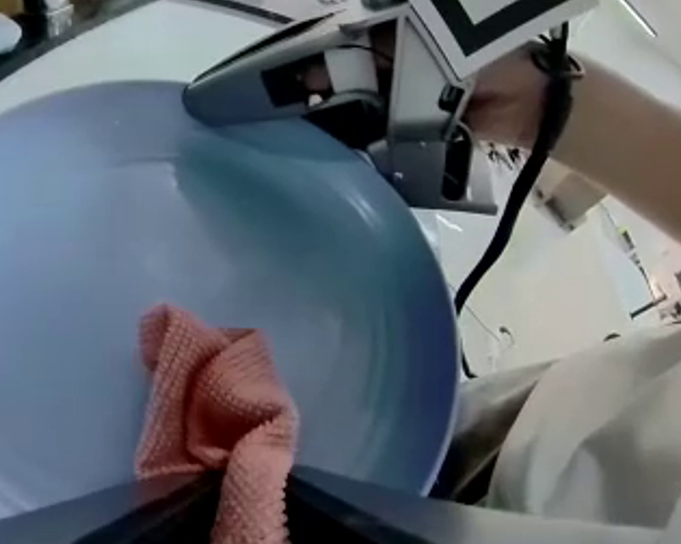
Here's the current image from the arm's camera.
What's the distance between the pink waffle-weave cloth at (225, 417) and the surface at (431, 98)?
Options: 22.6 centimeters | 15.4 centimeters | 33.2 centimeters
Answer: 15.4 centimeters
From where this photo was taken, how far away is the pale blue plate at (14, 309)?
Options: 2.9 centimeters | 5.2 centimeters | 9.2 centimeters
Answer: 9.2 centimeters
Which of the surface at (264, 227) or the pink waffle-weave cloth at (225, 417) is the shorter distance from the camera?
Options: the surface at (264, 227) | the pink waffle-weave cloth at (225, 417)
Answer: the pink waffle-weave cloth at (225, 417)
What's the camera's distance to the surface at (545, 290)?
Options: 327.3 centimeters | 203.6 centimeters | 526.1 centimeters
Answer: 203.6 centimeters
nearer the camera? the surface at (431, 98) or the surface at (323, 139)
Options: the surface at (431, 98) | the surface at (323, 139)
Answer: the surface at (431, 98)
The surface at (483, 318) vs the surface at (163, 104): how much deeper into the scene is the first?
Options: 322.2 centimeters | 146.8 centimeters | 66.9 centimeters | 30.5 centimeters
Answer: 146.8 centimeters
